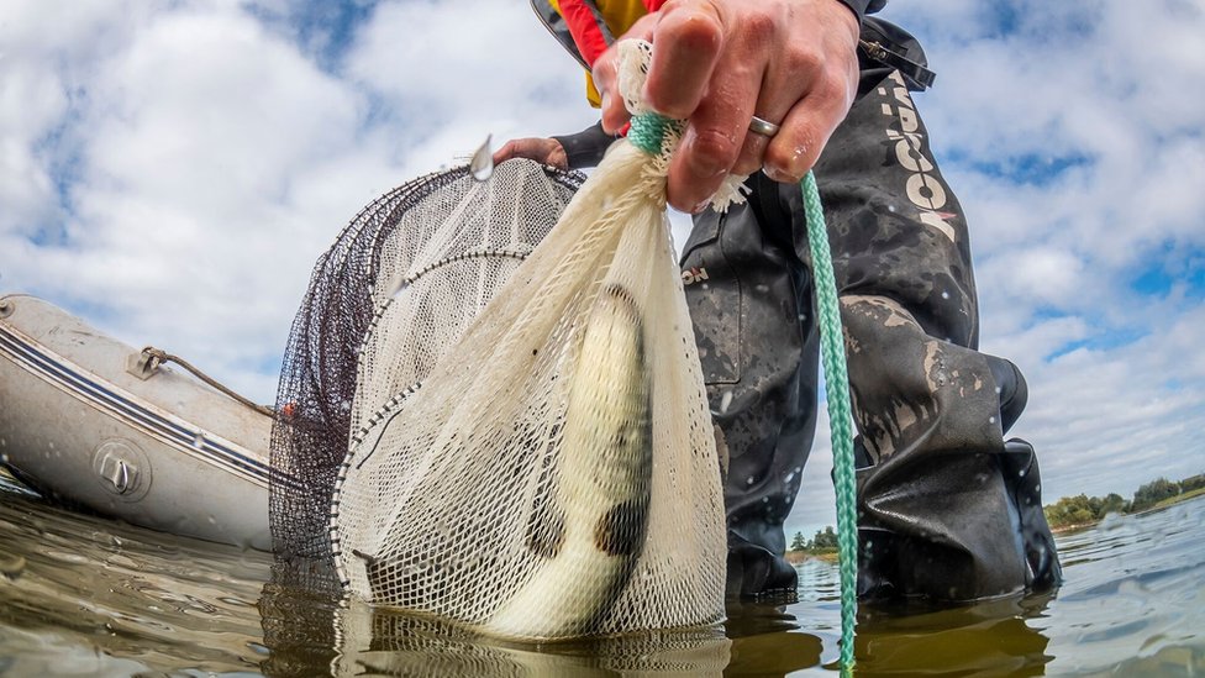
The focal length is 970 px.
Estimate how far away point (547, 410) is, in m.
0.774
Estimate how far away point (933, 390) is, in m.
0.925
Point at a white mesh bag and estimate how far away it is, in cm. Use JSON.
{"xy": [543, 442], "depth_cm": 77.1}
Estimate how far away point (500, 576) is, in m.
0.775
